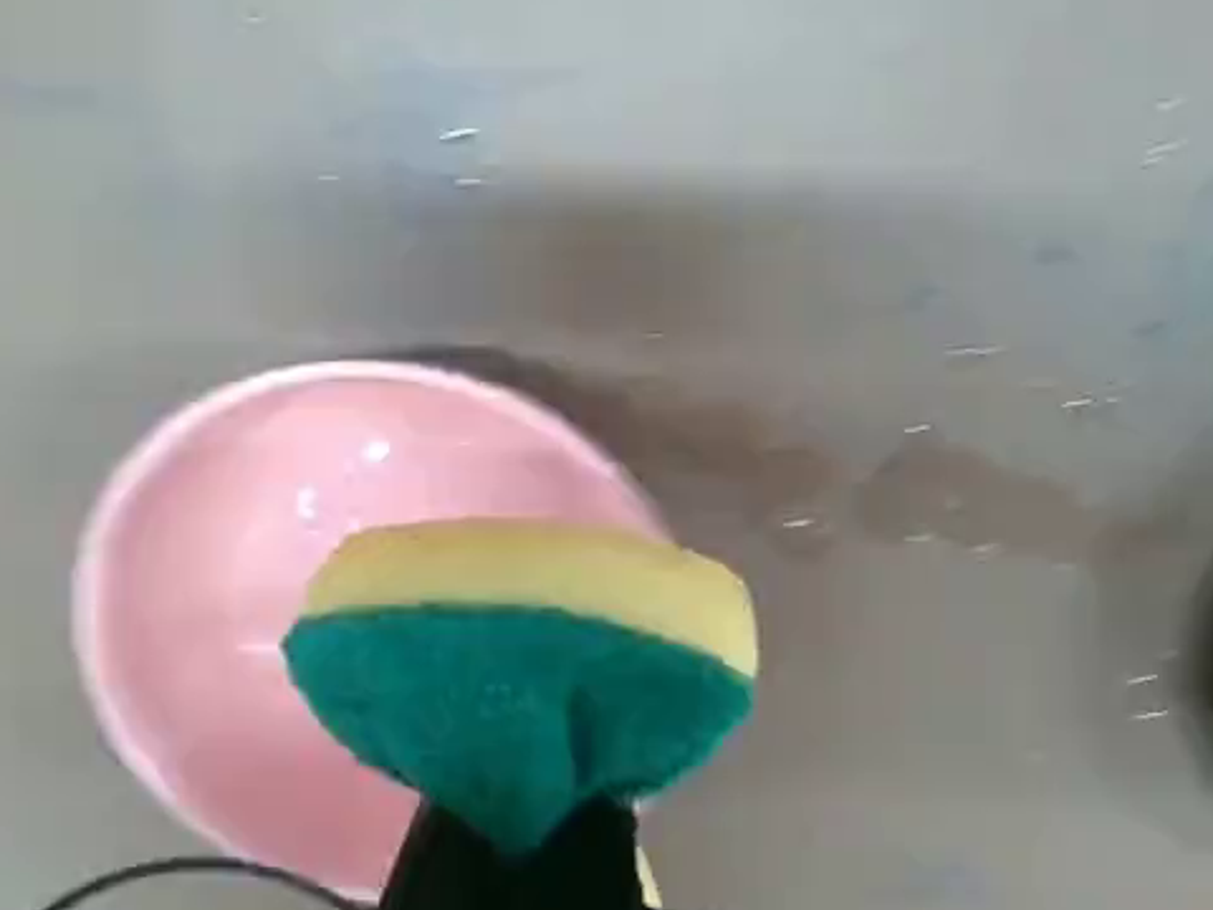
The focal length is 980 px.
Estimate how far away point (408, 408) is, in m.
0.23
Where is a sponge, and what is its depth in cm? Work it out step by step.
Pixel: (524, 668)
Endpoints: (432, 799), (604, 532)
Apparent span = sqrt((604 - 432)^2 + (799 - 532)^2) = 318 px
Physical span: about 4.6 cm
Depth = focal length * physical span / apparent span = 980 * 4.6 / 318 = 14.2 cm
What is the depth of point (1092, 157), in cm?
22.3
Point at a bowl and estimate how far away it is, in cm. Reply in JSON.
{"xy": [253, 600], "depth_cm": 24.8}
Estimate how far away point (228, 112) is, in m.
0.22
